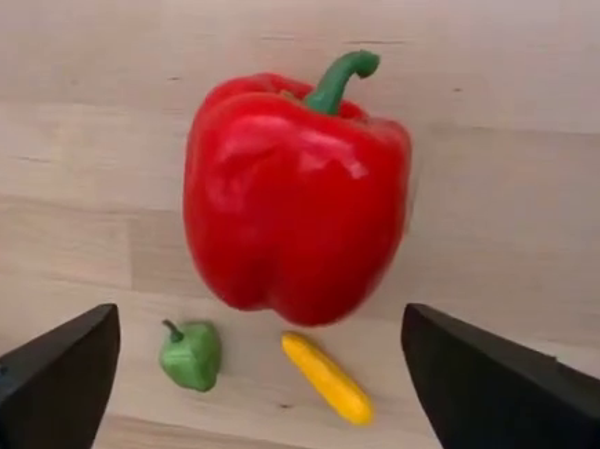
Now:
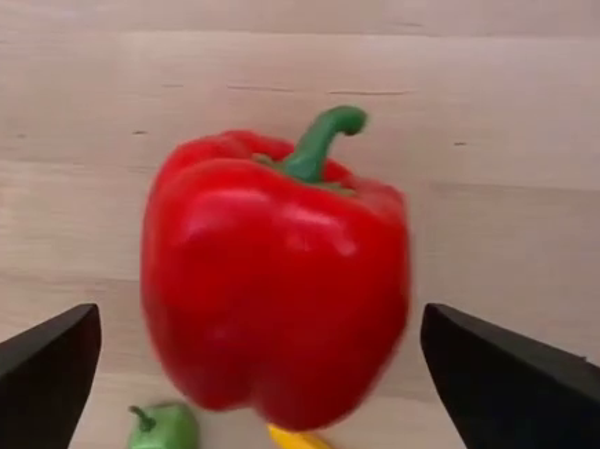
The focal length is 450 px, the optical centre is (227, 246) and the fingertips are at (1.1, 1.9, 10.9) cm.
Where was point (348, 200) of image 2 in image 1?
[358, 127]
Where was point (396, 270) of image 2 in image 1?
[394, 188]
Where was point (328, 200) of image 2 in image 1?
[341, 126]
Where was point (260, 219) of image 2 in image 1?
[284, 140]
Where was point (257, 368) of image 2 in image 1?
[276, 273]
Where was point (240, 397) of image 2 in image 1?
[262, 298]
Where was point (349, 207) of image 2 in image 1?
[358, 132]
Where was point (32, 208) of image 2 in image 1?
[80, 146]
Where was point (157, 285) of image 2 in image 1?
[197, 201]
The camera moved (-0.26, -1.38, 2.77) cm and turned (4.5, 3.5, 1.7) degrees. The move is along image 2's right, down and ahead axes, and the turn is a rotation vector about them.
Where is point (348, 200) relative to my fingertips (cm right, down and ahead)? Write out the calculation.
Same point in image 1: (358, 127)
Lens distortion: small
Without the rotation = (358, 127) rotated by (-4.5, -3.5, -1.7) degrees = (324, 162)
Parallax in y = 162 - 200 = -38 px
Pixels from centre = 162 - 246 = -84 px
Depth = (focal length * move down - pixels from centre * move ahead) / parallax = (450 * (-1.38) - (-84) * 2.77) / (-38) = (-621 - (-232.68)) / (-38) = -388.32 / (-38) = 10.2 cm
Right of the camera = (x - centre x) * depth / focal length = (348 - 227) * 10.2 / 450 = 2.7 cm
Down from the camera = (y - centre y) * depth / focal length = (200 - 246) * 10.2 / 450 = -1.0 cm
Offset = (right, down, depth) - fingertips = (2.7, -1.0, 10.2) - (1.1, 1.9, 10.9) = (1.6, -2.9, -0.7) cm
Between the fingers? no
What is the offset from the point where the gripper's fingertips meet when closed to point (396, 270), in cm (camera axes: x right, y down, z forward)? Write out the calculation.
Same point in image 1: (394, 188)
Lens distortion: small
Without the rotation = (394, 188) rotated by (-4.5, -3.5, -1.7) degrees = (361, 220)
Parallax in y = 220 - 270 = -50 px
Pixels from centre = 220 - 246 = -26 px
Depth = (focal length * move down - pixels from centre * move ahead) / parallax = (450 * (-1.38) - (-26) * 2.77) / (-50) = (-621 - (-72.02)) / (-50) = -548.98 / (-50) = 11.0 cm
Right of the camera = (x - centre x) * depth / focal length = (396 - 227) * 11.0 / 450 = 4.1 cm
Down from the camera = (y - centre y) * depth / focal length = (270 - 246) * 11.0 / 450 = 0.6 cm
Offset = (right, down, depth) - fingertips = (4.1, 0.6, 11.0) - (1.1, 1.9, 10.9) = (3.0, -1.3, 0.1) cm
Between the fingers? maybe
